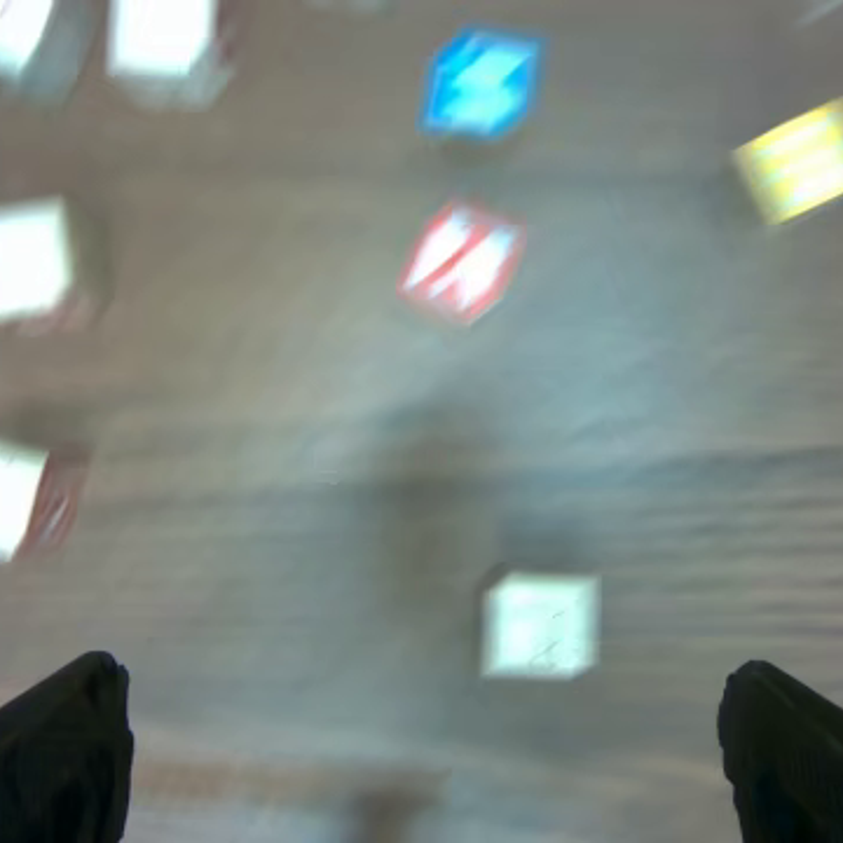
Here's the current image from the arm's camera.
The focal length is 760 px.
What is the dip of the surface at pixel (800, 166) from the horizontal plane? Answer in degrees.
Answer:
6°.
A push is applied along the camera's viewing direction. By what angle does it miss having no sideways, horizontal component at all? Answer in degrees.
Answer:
5°.
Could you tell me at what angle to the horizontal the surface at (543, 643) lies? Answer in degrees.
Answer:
1°.
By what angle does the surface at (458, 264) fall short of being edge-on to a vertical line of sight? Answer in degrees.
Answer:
87°.
